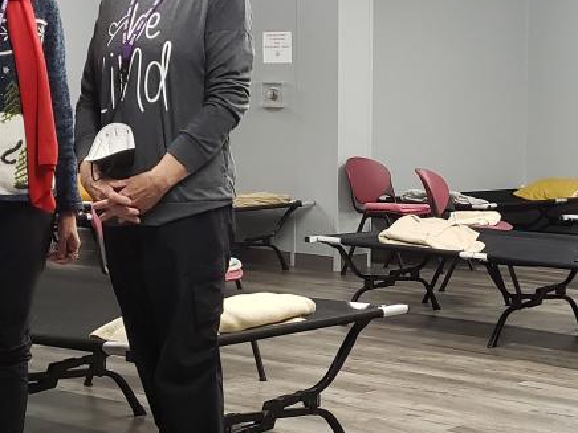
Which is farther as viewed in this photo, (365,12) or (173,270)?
(365,12)

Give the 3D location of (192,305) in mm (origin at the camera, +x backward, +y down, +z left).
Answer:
(-2782, 199, 214)

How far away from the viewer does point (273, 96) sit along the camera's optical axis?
8531mm

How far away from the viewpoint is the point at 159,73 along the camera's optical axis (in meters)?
2.77

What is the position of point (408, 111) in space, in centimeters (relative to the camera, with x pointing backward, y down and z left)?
(-906, -78, -89)

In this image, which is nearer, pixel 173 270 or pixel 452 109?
pixel 173 270

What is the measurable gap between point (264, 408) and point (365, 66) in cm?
499

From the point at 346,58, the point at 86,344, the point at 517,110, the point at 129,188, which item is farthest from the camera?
the point at 517,110

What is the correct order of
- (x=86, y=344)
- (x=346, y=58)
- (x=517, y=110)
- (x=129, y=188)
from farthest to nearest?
1. (x=517, y=110)
2. (x=346, y=58)
3. (x=86, y=344)
4. (x=129, y=188)

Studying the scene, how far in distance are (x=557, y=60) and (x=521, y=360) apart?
5.23 meters

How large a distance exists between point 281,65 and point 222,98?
18.9 feet

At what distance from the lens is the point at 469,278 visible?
26.1 feet

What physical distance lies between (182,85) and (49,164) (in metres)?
0.38

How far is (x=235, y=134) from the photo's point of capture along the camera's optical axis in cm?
886

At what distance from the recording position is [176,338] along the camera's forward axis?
2790 mm

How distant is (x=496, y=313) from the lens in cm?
657

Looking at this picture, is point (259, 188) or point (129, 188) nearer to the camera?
point (129, 188)

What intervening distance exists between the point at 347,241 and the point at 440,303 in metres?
0.76

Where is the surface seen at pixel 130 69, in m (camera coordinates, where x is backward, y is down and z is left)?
(-2.81, -0.33, 0.36)

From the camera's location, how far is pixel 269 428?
3.65 meters

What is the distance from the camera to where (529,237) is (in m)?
6.32

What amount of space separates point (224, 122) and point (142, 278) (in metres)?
0.40

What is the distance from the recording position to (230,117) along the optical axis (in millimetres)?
2792
